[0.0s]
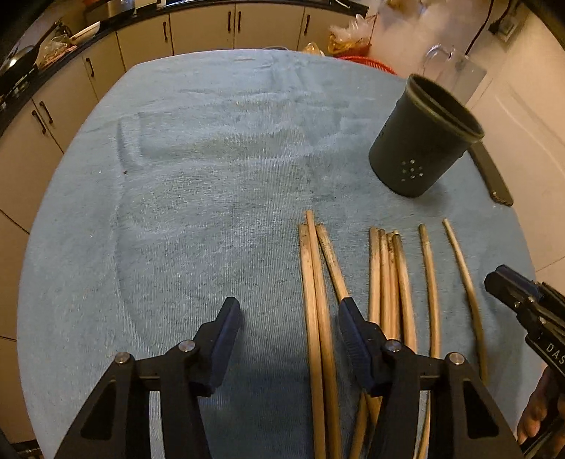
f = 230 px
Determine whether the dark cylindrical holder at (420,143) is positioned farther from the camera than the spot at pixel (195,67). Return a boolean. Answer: False
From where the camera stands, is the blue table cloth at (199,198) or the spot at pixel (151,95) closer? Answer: The blue table cloth at (199,198) sits closer.
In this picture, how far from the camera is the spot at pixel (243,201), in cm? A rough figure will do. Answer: The camera is 17 centimeters from the spot at pixel (243,201).
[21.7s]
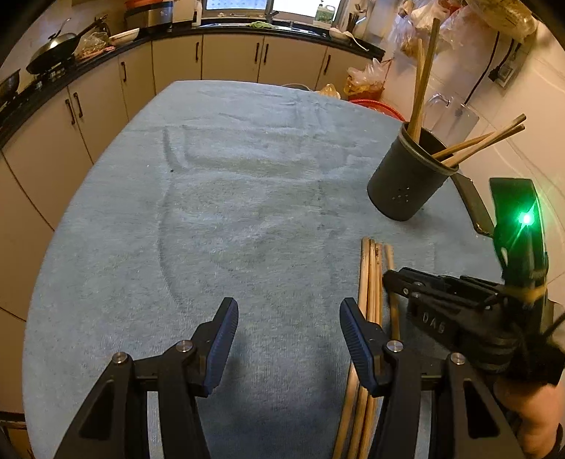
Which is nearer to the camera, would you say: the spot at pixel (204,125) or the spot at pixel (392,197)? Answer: Closer: the spot at pixel (392,197)
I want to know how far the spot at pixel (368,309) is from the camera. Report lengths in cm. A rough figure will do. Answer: Approximately 18 centimeters.
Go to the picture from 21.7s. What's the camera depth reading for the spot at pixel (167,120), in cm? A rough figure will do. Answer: It's roughly 30 centimeters from the lens.
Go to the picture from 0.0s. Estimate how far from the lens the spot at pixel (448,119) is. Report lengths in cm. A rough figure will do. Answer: About 12 centimeters from the camera.
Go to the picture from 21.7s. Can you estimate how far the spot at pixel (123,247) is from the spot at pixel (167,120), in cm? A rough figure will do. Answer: Around 23 centimeters, point to point.
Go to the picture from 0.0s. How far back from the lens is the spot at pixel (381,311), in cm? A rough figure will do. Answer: It's roughly 14 centimeters from the lens.
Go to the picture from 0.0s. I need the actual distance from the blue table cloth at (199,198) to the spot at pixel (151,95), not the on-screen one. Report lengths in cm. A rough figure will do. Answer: About 21 centimeters, straight-line.
